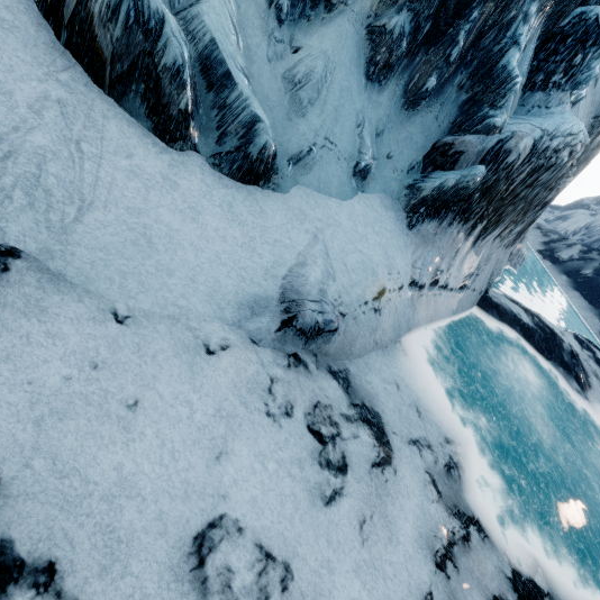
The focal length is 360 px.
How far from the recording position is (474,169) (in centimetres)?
939

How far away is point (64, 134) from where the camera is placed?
5154mm

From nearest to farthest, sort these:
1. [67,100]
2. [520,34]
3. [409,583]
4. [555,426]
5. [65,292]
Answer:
1. [65,292]
2. [409,583]
3. [67,100]
4. [520,34]
5. [555,426]

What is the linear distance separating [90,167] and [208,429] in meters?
3.91

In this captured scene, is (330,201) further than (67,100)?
Yes

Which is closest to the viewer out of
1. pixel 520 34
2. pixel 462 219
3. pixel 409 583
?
pixel 409 583

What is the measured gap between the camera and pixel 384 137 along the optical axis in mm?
9041

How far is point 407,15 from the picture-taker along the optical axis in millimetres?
7820

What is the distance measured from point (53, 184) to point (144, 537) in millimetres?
4370

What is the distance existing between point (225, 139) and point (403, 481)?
6654mm

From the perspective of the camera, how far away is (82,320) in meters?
4.48

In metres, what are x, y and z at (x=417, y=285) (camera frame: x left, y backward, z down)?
(-3.32, -9.97, -0.37)

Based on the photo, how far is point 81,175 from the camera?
514 cm

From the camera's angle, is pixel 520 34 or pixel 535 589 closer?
pixel 535 589

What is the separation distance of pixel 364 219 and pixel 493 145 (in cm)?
410

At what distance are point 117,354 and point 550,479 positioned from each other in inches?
483

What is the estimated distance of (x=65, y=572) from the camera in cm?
301

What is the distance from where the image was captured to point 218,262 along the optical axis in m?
5.98

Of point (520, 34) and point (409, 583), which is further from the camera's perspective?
point (520, 34)

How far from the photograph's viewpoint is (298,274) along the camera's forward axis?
6.76 m

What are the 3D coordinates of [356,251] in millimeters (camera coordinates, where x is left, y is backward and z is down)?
(-1320, -8231, -1090)

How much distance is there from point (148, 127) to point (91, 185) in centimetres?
141

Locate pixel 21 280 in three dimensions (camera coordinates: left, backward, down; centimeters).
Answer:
(315, -431, -21)
